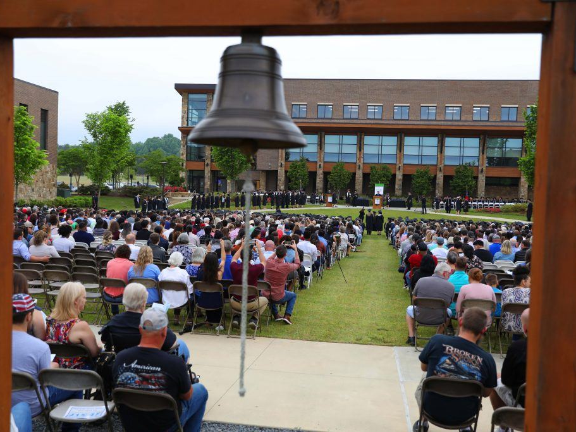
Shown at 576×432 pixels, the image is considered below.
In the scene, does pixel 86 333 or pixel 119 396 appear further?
pixel 86 333

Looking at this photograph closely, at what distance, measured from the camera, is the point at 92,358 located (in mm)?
4600

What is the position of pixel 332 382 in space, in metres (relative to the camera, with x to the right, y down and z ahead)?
(0.56, 2.08, 6.37)

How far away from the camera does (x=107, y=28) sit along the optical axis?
8.52 feet

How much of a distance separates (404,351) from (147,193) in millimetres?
52920

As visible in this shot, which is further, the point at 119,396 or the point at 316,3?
the point at 119,396

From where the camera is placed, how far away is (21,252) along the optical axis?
9.98 meters

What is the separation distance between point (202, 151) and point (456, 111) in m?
31.0

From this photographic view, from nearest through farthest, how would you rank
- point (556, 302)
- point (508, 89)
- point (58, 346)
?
point (556, 302)
point (58, 346)
point (508, 89)

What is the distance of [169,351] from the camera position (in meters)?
4.56

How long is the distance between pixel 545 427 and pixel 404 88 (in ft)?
204

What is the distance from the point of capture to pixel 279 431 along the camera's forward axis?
16.4 ft

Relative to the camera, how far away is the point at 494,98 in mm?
59380

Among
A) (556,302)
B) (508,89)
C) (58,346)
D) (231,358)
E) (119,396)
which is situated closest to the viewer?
(556,302)

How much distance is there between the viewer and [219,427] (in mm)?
5044

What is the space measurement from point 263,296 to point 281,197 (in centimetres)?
3441

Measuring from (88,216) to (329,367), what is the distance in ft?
49.3

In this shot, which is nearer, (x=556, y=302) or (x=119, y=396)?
(x=556, y=302)

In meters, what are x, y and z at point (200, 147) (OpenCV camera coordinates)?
(-10.97, -8.58, 63.70)

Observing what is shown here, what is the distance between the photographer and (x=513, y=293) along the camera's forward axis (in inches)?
300

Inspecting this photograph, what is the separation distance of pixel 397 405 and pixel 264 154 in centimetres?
5664

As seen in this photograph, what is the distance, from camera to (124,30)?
2631 millimetres

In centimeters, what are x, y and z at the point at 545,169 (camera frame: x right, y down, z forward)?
(121, -22, 240)
